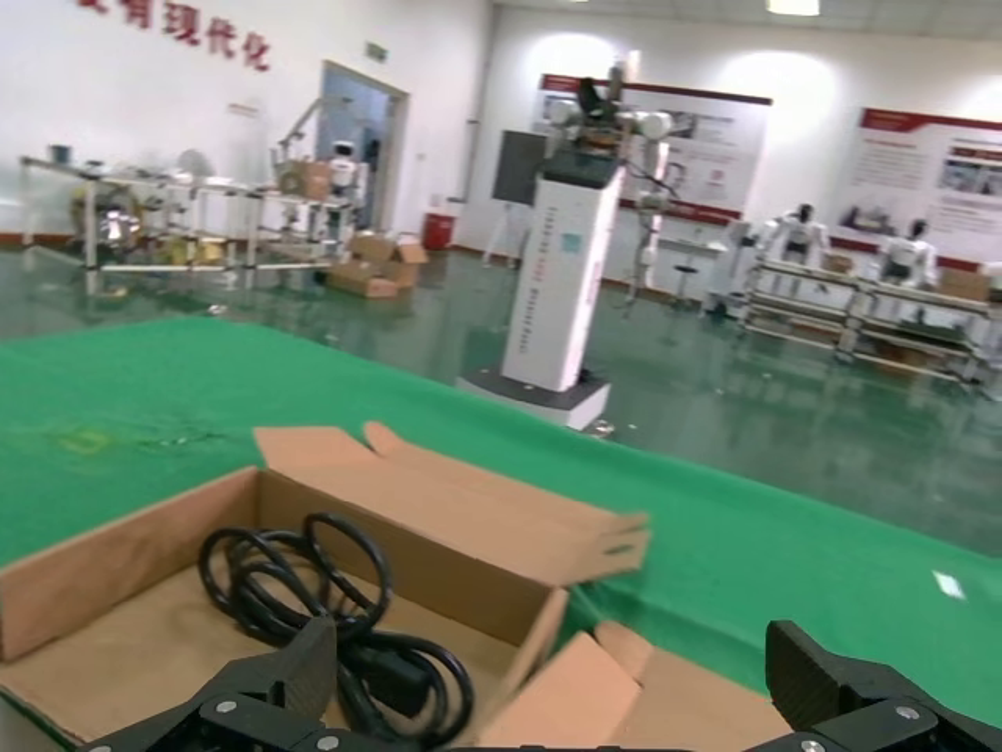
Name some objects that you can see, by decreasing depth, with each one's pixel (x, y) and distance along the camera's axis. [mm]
1. red bin: [439, 229], 6845 mm
2. red and white poster: [716, 141], 6089 mm
3. green exit sign: [374, 52], 5816 mm
4. white robot: [794, 237], 5811 mm
5. brown cardboard box: [836, 263], 5739 mm
6. red and white poster: [905, 168], 5696 mm
7. metal frame workbench: [855, 321], 5580 mm
8. white robot: [910, 262], 5553 mm
9. brown cardboard box: [971, 285], 5340 mm
10. brown cardboard box: [398, 262], 5258 mm
11. white robot: [349, 174], 5145 mm
12. brown cardboard box: [359, 276], 4967 mm
13. brown cardboard box: [312, 180], 4680 mm
14. metal frame workbench: [248, 253], 4661 mm
15. white robot: [594, 140], 2505 mm
16. brown cardboard box: [612, 686], 345 mm
17. brown cardboard box: [108, 629], 341 mm
18. black power cable: [393, 686], 307 mm

